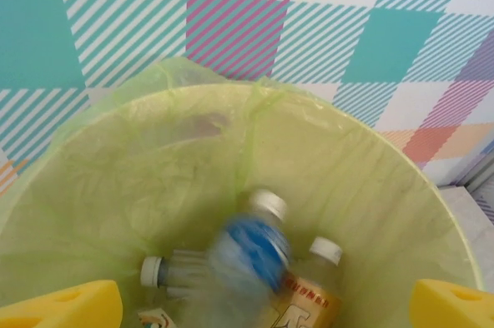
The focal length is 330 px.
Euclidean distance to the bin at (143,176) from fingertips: 21.1 cm
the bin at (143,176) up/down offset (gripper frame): down by 5.0 cm
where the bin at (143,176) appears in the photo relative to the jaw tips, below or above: above
